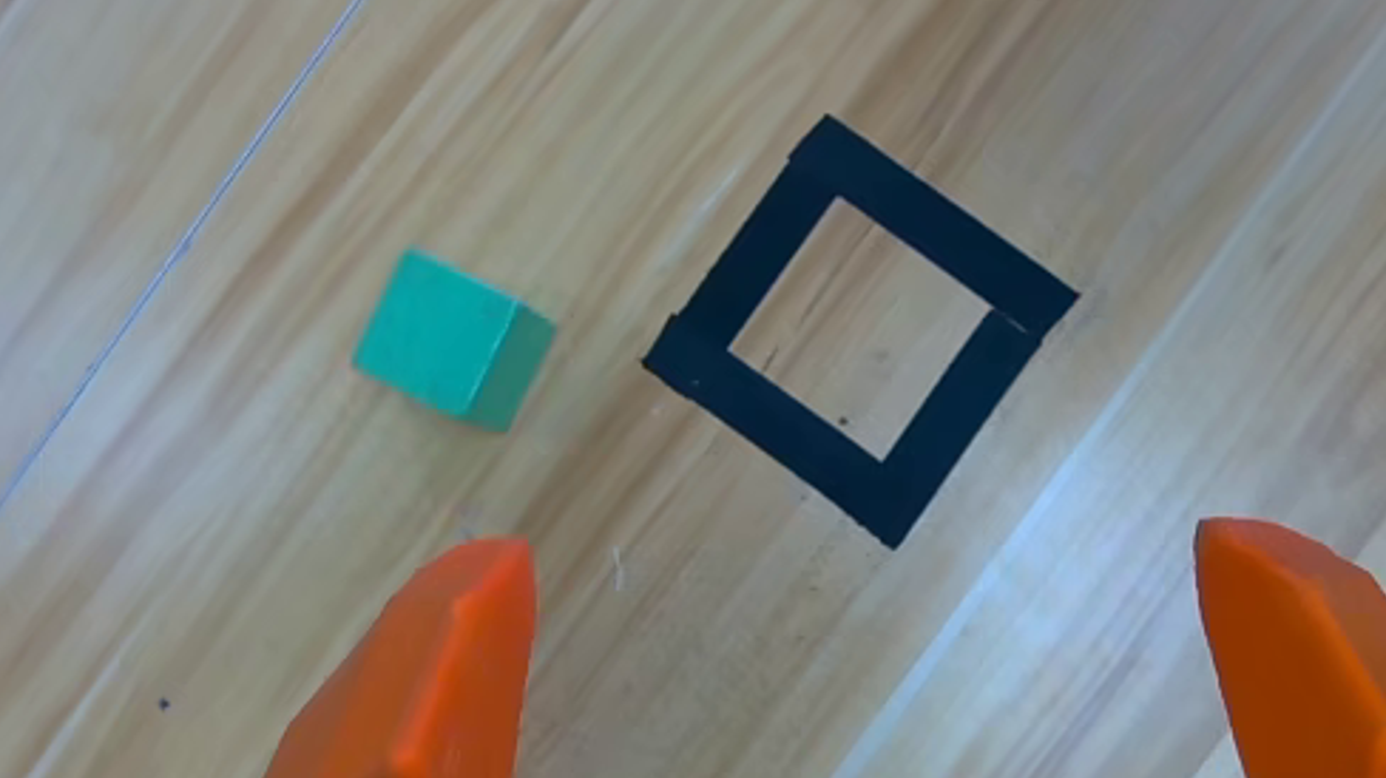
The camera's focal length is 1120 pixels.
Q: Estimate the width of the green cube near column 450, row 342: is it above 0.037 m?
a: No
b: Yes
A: b
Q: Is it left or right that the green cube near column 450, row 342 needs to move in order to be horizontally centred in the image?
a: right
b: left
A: a
